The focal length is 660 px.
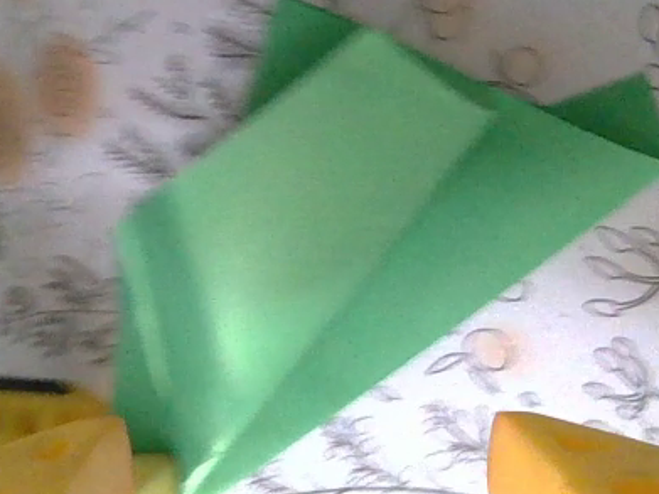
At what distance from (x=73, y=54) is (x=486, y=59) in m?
0.120

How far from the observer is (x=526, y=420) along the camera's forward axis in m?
0.087

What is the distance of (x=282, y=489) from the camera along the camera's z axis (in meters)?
0.174

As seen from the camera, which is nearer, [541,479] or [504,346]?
[541,479]

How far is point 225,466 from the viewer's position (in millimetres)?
181

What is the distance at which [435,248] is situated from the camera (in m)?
0.133

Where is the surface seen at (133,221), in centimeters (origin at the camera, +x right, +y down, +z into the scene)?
(-5.4, -0.7, 18.0)

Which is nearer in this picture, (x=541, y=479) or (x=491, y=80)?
(x=541, y=479)

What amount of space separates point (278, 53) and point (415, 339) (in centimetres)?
6.8

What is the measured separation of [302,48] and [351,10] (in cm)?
1.4

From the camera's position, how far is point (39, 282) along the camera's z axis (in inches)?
8.47

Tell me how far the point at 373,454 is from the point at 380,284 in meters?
0.042

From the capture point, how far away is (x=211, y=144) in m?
0.160

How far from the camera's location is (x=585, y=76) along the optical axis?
0.111 meters

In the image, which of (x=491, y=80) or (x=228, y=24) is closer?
(x=491, y=80)

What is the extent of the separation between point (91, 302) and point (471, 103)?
0.442 ft

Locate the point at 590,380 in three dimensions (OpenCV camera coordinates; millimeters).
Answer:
(47, 24, 123)

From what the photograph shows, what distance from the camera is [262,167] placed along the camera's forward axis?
14.9 cm

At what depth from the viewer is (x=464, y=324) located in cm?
13.5

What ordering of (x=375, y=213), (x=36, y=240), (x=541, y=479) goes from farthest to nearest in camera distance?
(x=36, y=240) → (x=375, y=213) → (x=541, y=479)

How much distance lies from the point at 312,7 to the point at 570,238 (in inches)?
2.73

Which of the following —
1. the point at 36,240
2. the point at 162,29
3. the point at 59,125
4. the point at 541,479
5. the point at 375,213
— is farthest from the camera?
the point at 36,240

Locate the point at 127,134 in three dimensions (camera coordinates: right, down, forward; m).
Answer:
(-0.055, -0.031, 0.175)
